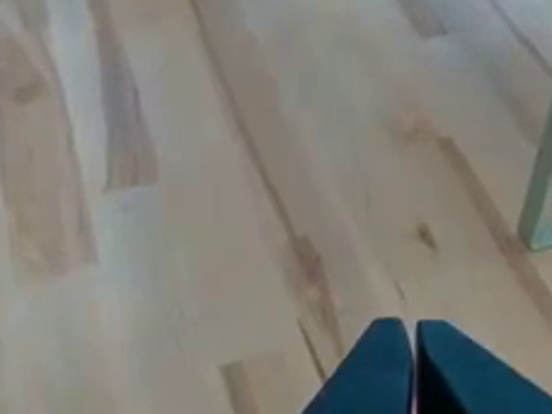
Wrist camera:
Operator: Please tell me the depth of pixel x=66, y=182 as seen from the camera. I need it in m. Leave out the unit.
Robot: 0.464
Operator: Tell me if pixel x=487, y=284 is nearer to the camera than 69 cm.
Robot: yes
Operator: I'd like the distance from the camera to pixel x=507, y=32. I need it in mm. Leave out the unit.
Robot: 553
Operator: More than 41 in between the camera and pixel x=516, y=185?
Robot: no
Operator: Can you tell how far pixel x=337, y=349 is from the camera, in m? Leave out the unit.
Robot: 0.386
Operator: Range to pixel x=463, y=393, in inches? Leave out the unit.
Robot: 3.2
